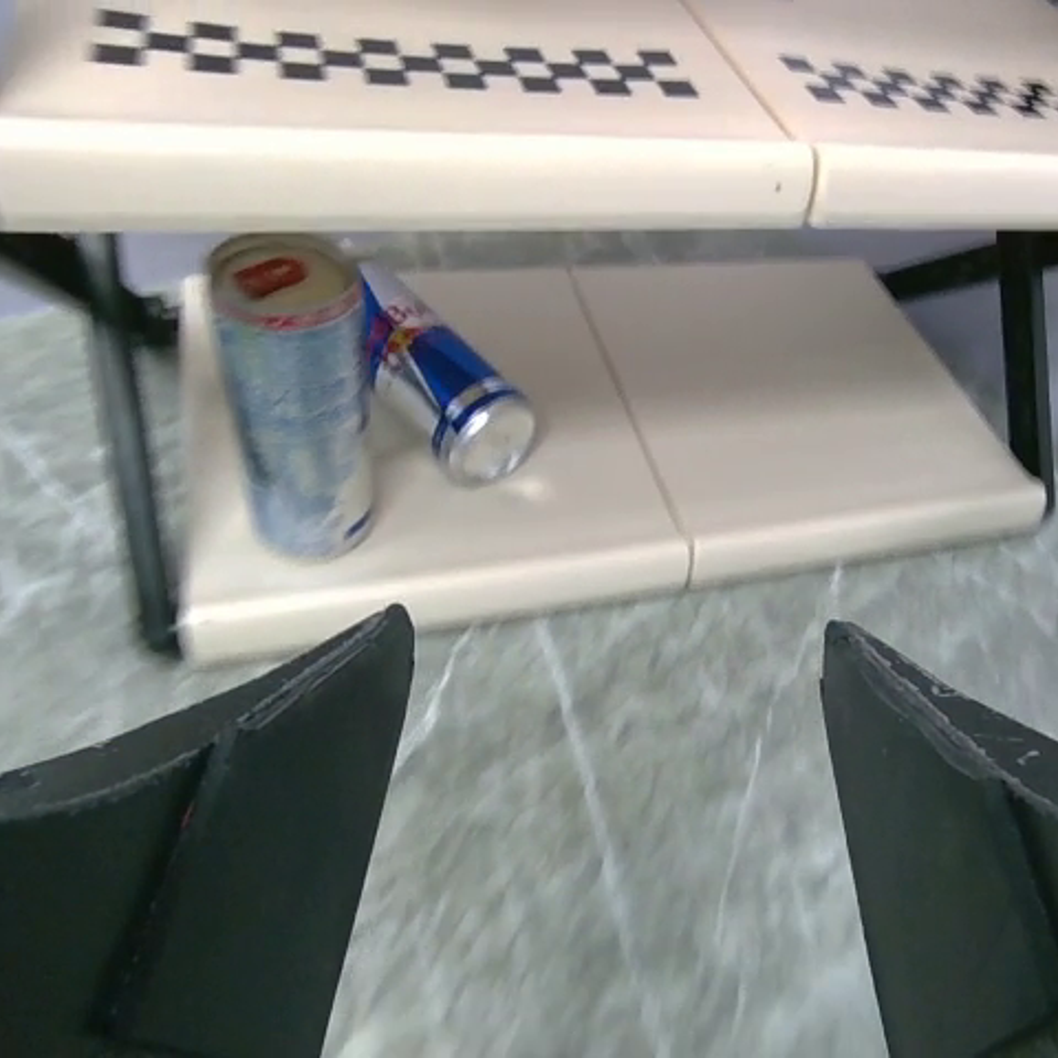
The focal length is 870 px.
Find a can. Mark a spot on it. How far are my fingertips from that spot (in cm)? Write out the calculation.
Where the fingertips would meet: pixel (615, 637), depth ≈ 14.9 cm
Can: pixel (287, 298), depth ≈ 29.9 cm
Ahead = object depth - fingertip depth = 29.9 - 14.9 = 15.0 cm
Right of the fingertips ≈ -12.0 cm
Down from the fingertips ≈ -10.0 cm
Straight-line distance = √(ahead² + right² + down²) = √(15.0² + (-12.0)² + (-10.0)²) = 21.7 cm
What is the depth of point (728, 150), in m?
0.28
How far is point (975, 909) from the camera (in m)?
0.08
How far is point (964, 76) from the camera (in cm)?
36.7
